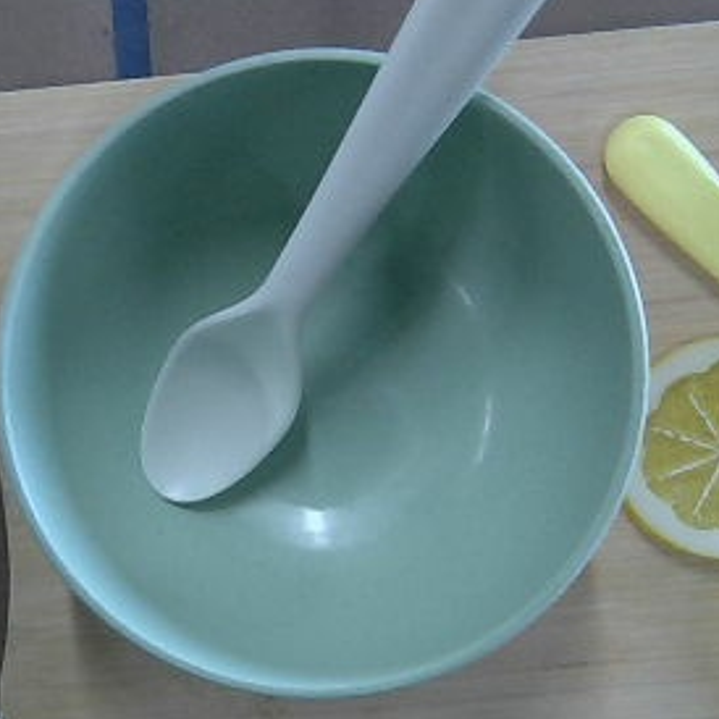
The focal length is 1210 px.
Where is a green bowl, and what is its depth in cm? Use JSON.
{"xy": [436, 494], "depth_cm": 29.3}
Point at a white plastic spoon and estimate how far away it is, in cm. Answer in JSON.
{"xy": [226, 387], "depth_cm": 29.1}
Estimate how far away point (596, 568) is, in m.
0.323
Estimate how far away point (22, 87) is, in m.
0.344
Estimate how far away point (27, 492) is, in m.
0.257
